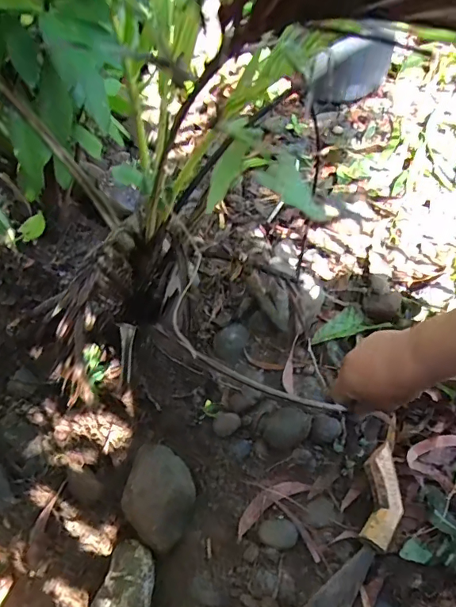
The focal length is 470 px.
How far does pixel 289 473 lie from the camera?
583mm

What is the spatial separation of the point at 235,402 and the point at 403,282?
1.131ft

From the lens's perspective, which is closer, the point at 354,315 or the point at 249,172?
the point at 354,315

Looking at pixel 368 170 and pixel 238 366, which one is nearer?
pixel 238 366

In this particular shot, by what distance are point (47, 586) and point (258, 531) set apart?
22.6cm

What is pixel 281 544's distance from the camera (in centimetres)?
52.5

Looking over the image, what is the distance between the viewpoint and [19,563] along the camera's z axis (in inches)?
19.34

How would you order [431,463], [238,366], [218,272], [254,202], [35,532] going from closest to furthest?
[35,532] → [431,463] → [238,366] → [218,272] → [254,202]

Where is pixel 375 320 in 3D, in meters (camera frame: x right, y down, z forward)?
(0.225, 0.026, 0.703)

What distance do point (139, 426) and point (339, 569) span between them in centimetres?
29.9

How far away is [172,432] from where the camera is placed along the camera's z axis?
0.626m

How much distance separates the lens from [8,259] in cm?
70.8

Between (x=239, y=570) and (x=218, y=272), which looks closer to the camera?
(x=239, y=570)

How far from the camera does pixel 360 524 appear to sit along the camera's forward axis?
551 mm

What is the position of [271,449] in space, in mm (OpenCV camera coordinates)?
(56, 185, 589)

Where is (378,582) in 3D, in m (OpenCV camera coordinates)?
(0.166, 0.307, 0.505)

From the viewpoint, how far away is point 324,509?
0.562 meters

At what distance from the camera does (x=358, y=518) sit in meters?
0.554

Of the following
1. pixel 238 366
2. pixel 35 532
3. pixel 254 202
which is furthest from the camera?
pixel 254 202

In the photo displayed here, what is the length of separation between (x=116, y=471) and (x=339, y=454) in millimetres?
279

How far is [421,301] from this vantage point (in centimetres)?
65.6

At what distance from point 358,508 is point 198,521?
19.4 cm

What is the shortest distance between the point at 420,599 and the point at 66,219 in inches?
28.14
